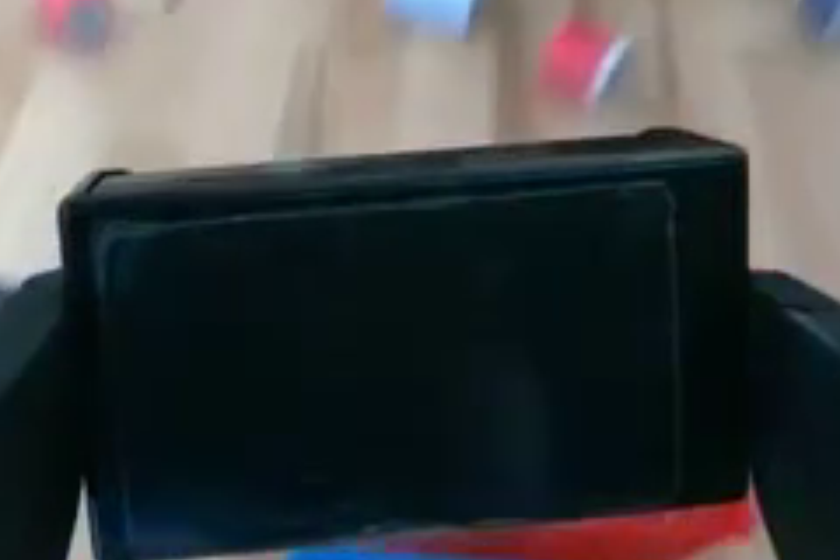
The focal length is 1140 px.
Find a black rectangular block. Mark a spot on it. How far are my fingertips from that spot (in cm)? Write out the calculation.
Where the fingertips would meet: at (416, 320), depth: about 11.0 cm
Black rectangular block: at (404, 351), depth: about 9.6 cm
Forward = object depth - fingertip depth = 9.6 - 11.0 = -1.4 cm
Right of the fingertips: about -0.2 cm
Down from the fingertips: about 0.0 cm
Distance = sqrt(forward^2 + right^2 + down^2) = sqrt((-1.4)^2 + (-0.2)^2 + 0.0^2) = 1.4 cm
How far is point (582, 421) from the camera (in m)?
0.098
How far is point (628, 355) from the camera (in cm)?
9.8
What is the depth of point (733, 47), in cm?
61.6
